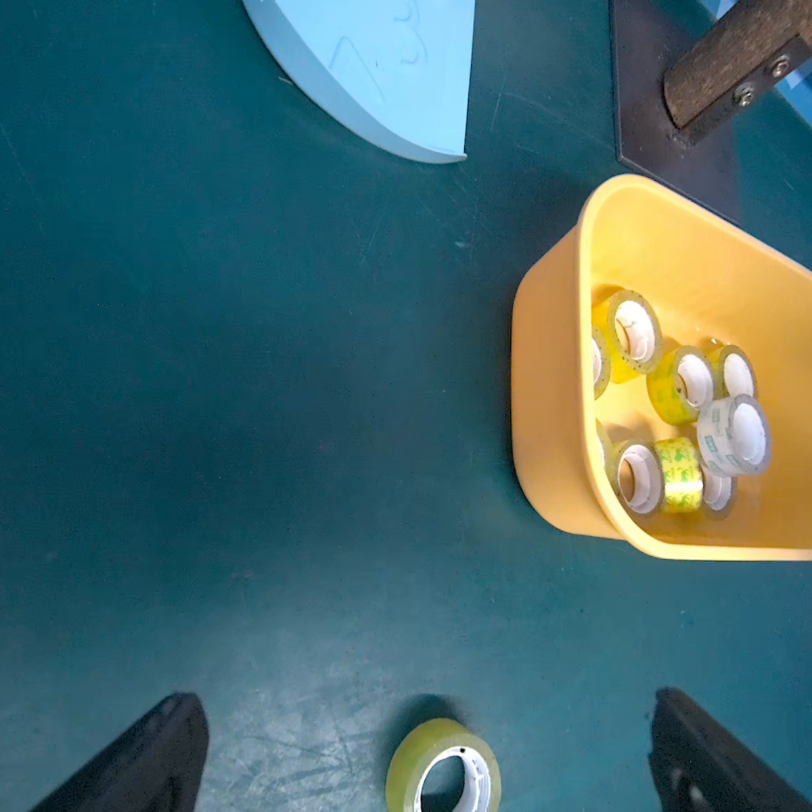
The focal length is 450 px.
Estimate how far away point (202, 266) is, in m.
0.174
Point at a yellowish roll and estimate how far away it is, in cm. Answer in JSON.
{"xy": [677, 455], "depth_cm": 24.0}
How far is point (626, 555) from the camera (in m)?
0.259
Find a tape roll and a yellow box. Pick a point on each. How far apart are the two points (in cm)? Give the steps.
Tape roll: pixel (731, 421), depth ≈ 25.7 cm
Yellow box: pixel (723, 289), depth ≈ 28.2 cm
Difference in the image plane ≈ 7.8 cm
Depth difference = 28.2 − 25.7 = 2.5 cm
Total distance = √(difference in the image plane² + depth difference²) = √(7.8² + 2.5²) = 8.2 cm
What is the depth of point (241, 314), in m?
0.179
